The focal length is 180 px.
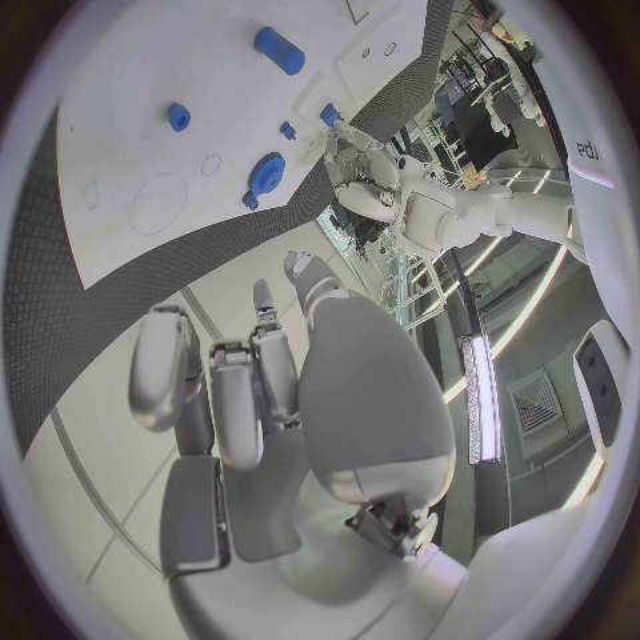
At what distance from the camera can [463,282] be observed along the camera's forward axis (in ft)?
1.851

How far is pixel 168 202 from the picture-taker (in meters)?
0.135

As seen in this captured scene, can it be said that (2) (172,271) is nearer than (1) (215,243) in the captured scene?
Yes

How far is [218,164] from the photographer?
0.503ft

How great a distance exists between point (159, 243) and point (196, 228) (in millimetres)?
59

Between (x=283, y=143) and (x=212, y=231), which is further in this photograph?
(x=212, y=231)

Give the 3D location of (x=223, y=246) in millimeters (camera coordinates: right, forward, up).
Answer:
(-182, 326, 119)

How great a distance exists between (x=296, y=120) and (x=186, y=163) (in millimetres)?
145

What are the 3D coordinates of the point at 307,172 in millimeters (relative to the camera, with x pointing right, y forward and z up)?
(-13, 332, 248)

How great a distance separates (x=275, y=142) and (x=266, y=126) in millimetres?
37

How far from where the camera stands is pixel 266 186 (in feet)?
0.765

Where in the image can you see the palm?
(262, 506)

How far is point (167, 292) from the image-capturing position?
10.17 inches

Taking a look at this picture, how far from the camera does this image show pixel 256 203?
252 millimetres

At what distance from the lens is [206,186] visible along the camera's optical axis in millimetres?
165

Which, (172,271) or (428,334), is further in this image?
(428,334)

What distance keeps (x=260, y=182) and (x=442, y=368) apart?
2.465 metres

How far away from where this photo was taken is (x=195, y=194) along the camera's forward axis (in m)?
0.160
